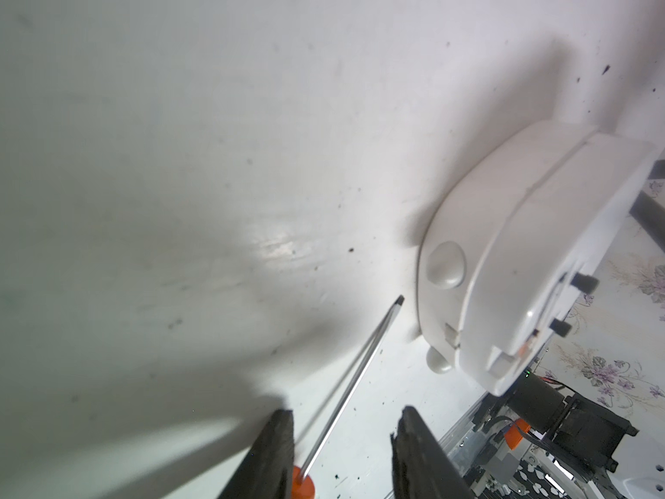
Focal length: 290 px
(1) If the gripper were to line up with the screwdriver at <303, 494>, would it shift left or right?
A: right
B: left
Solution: B
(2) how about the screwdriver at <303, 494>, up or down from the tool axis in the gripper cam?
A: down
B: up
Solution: A
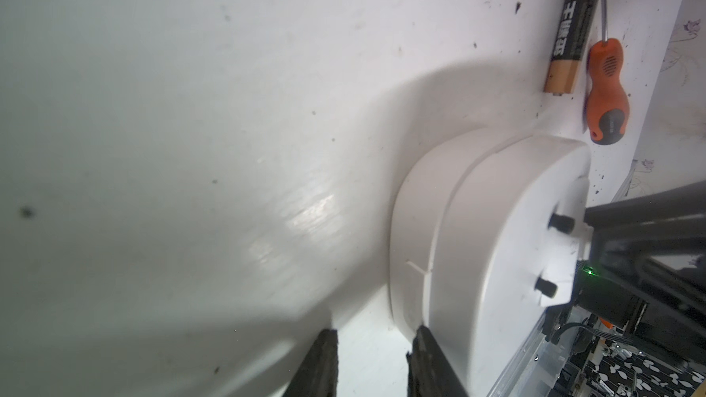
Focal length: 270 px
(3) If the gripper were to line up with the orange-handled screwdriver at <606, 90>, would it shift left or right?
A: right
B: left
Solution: A
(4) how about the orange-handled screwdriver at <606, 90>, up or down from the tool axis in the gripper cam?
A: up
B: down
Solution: A
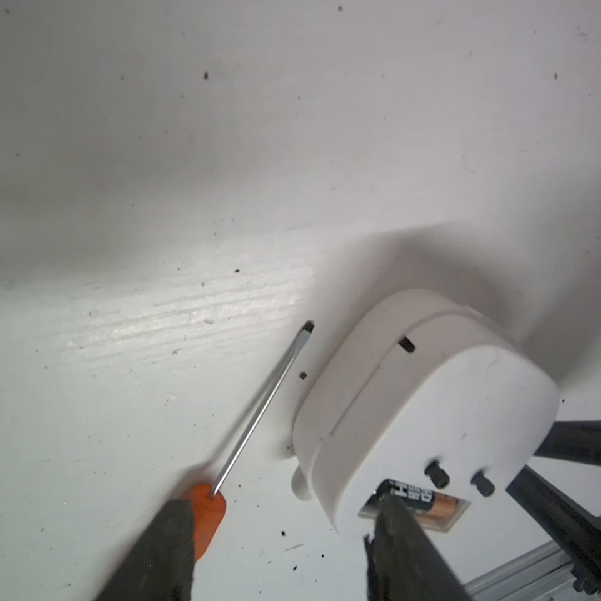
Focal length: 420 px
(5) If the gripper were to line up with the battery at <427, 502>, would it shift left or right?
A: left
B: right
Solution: B
